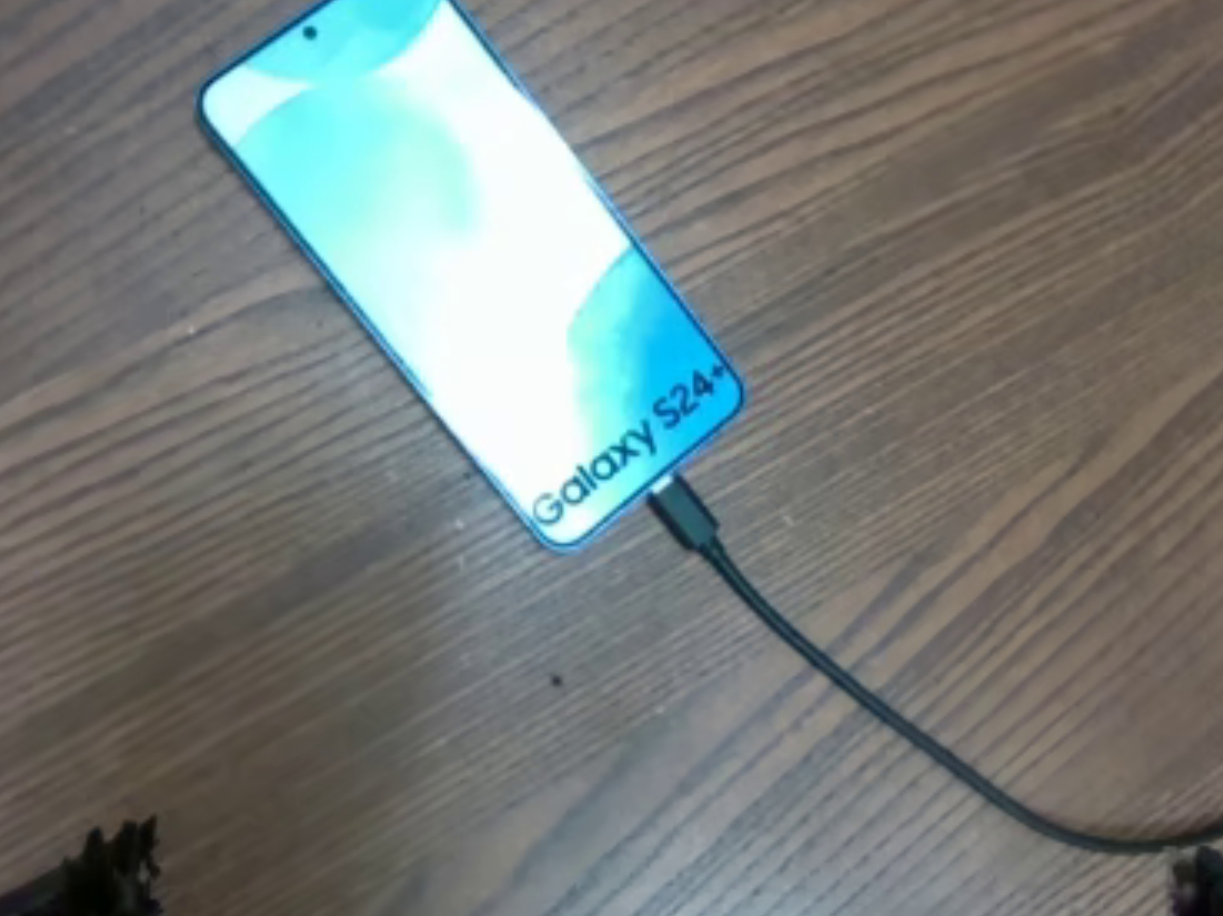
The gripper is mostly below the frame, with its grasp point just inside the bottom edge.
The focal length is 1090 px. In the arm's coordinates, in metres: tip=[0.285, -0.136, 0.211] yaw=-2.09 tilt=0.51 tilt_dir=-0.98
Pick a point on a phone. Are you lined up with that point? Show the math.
Phone: at (381, 128)
Spot straight below the gripper: (483, 643)
Gap right in the picture ≈ -0.030 m
Gap up in the picture ≈ 0.142 m
Picture right, in the arm's axes = (cos(yaw), sin(yaw)) = (cos(-2.09), sin(-2.09)) = (-0.496, -0.868)
Picture up, in the arm's axes = (-sin(yaw), cos(yaw)) = (0.868, -0.496)
Move = gap right × picture right + gap up × picture up = -0.030 × (-0.496, -0.868) + 0.142 × (0.868, -0.496) = (0.138, -0.044) m
Goal = tip + move = (0.285, -0.136) + (0.138, -0.044) = (0.423, -0.180) m
Distance to move = √(0.138² + (-0.044)²) = 0.145 m
Lined up (within 0.02 m)? 0.145 ≥ 0.02, so no
